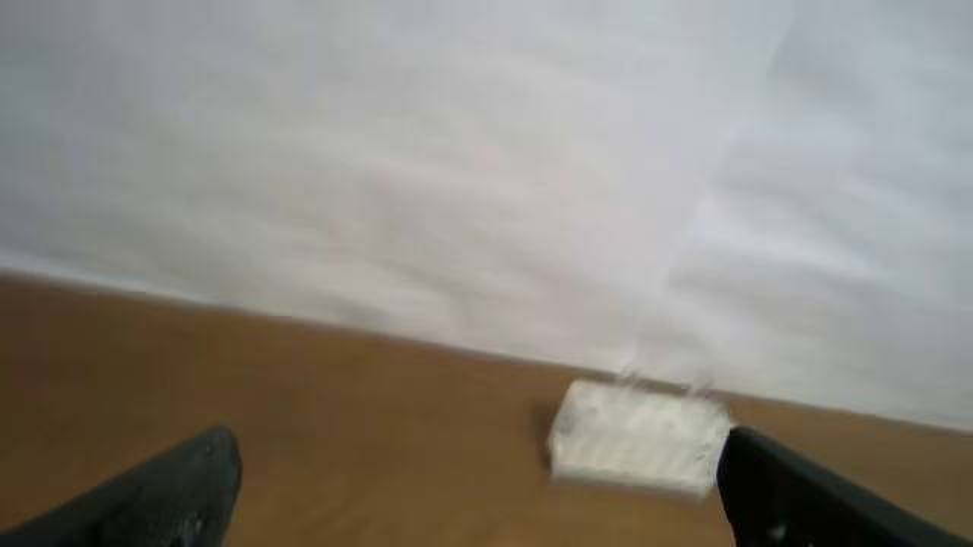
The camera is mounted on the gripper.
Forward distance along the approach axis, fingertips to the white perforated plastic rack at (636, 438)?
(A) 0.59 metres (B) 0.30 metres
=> B
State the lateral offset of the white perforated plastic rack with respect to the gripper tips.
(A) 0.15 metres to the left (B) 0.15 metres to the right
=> B
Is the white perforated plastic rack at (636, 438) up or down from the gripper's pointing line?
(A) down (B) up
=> A
